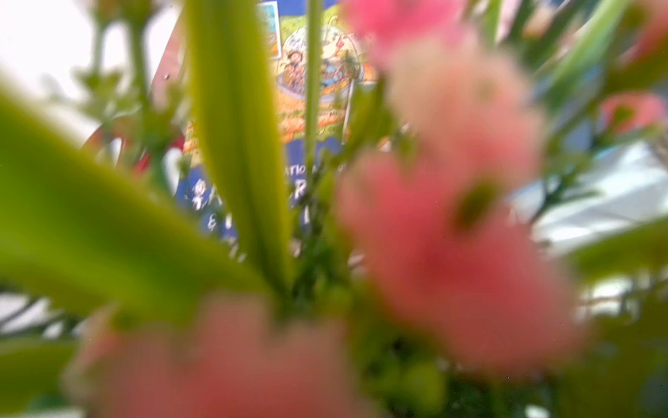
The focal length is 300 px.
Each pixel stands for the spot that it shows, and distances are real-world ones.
How far do you reckon the point at (x=339, y=97) is from the point at (x=625, y=311)? Answer: 13.9 cm
Estimate, in the real 3D scene, the distance from the point at (x=130, y=408) to the point at (x=143, y=392). Answer: 0.3 cm
Verify: the point at (x=130, y=408) has smaller depth from the camera than the point at (x=339, y=97). Answer: Yes
Depth to the point at (x=625, y=311), please. Answer: 6.3 cm
What's the camera depth reading for the point at (x=142, y=411)? Answer: 4.5 cm
